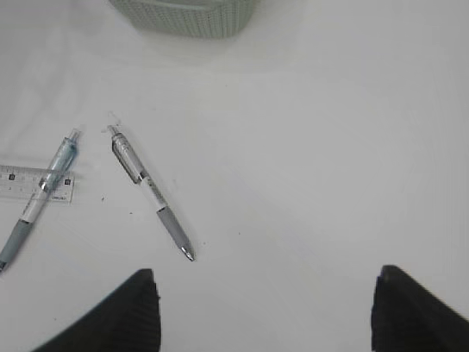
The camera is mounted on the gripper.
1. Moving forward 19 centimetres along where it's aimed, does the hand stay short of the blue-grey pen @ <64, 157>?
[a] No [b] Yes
[b] Yes
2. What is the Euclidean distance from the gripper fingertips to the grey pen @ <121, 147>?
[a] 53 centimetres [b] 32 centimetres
[b] 32 centimetres
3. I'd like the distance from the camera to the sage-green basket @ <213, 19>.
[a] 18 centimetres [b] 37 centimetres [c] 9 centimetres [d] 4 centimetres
[b] 37 centimetres
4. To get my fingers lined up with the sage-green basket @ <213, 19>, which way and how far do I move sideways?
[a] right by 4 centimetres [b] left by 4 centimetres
[b] left by 4 centimetres
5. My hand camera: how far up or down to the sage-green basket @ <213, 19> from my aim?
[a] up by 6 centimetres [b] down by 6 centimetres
[a] up by 6 centimetres
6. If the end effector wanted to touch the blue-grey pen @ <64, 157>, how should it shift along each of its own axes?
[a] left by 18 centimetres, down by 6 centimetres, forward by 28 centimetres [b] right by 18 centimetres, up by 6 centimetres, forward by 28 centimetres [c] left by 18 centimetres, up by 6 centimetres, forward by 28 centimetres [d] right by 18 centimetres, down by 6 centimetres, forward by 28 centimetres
[a] left by 18 centimetres, down by 6 centimetres, forward by 28 centimetres
